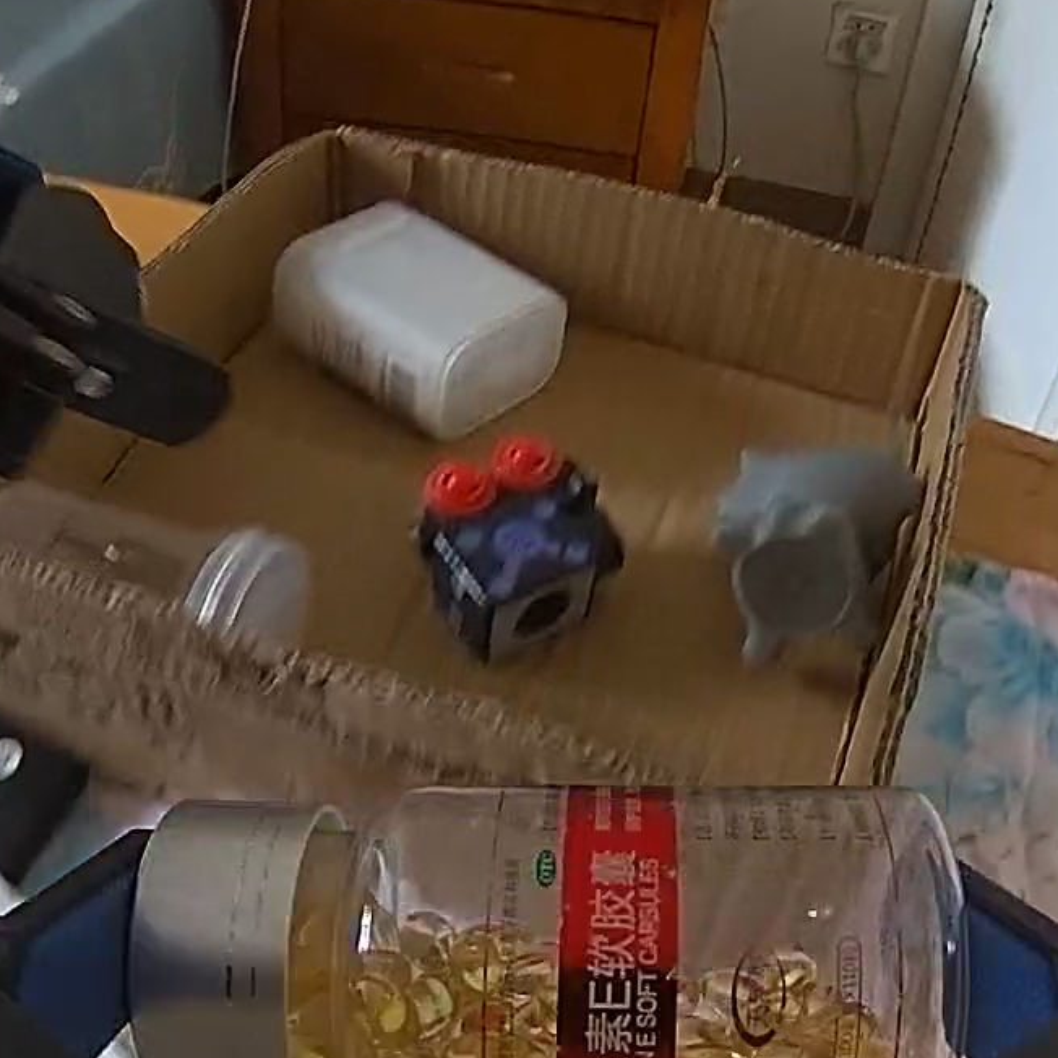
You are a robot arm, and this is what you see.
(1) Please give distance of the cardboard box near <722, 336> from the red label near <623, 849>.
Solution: 35.5 cm.
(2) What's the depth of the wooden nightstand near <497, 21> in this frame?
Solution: 108.5 cm.
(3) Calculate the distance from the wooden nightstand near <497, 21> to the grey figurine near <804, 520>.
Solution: 94.5 cm.
